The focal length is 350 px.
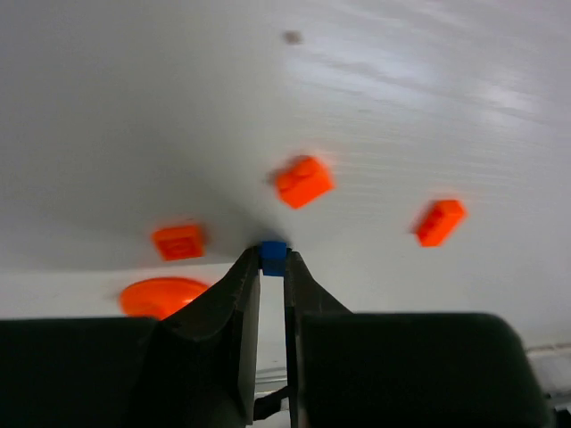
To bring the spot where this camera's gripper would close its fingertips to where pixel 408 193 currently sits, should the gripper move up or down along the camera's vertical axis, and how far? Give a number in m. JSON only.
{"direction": "up", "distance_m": 0.027}

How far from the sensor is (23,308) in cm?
15.3

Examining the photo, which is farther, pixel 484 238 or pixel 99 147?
pixel 484 238

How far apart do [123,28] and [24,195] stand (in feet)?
0.206

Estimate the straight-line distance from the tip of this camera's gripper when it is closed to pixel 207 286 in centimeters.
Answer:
3.8

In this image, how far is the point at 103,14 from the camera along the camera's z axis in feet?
0.222

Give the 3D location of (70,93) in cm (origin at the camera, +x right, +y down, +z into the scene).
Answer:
(-5.0, -2.8, 7.9)

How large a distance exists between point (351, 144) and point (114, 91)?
0.216ft

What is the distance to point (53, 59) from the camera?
0.073 metres

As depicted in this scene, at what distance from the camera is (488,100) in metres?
0.102

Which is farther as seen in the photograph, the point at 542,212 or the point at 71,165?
the point at 542,212

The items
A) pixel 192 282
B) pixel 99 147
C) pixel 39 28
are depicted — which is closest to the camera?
pixel 39 28

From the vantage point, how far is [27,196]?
0.334 ft

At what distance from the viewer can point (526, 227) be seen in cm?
17.1

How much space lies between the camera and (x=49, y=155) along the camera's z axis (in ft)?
0.301

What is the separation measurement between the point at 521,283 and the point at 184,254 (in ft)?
0.749

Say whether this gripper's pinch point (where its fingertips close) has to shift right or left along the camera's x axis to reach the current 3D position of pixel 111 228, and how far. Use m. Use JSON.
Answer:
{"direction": "left", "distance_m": 0.055}

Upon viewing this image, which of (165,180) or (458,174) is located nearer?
(165,180)

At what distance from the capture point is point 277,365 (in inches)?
11.93

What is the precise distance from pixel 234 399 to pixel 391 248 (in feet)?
0.376

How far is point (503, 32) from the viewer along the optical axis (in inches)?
3.35

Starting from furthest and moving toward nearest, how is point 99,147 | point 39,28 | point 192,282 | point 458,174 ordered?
1. point 192,282
2. point 458,174
3. point 99,147
4. point 39,28

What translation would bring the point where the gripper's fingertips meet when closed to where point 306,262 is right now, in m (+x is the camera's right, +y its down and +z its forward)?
(0.015, 0.004, 0.014)

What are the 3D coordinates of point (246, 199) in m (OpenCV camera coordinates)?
(-0.014, -0.005, 0.120)

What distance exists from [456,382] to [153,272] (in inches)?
5.43

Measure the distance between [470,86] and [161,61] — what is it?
0.081m

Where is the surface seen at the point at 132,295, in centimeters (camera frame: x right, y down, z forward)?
(-6.9, 3.6, 15.4)
